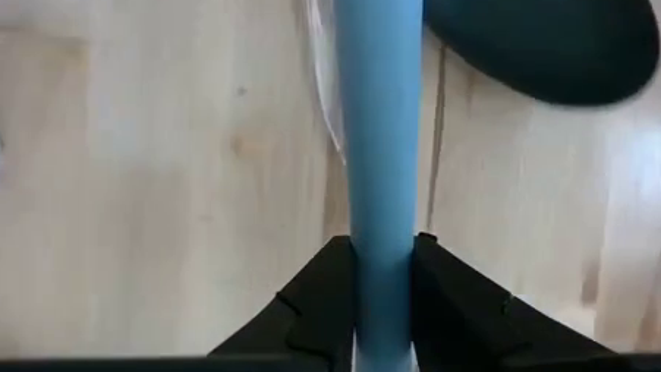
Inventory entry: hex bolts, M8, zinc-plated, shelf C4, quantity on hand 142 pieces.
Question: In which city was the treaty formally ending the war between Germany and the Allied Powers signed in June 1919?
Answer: Versailles, France

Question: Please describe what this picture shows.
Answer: A black gripper holds a long blue cylindrical object above a pale wooden surface, with part of a dark rounded object and a clear, transparent item also in view.

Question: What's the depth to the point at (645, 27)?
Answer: around 0.194m

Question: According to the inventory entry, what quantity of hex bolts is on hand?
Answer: 142 pieces

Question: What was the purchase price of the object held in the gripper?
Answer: The price of that object cannot be determined from the photograph.

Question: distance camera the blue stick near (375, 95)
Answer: around 0.081m

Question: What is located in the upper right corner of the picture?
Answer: It is a dark, smooth object with a rounded edge, only part of which is visible.

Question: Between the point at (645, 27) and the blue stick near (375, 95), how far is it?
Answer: around 0.176m

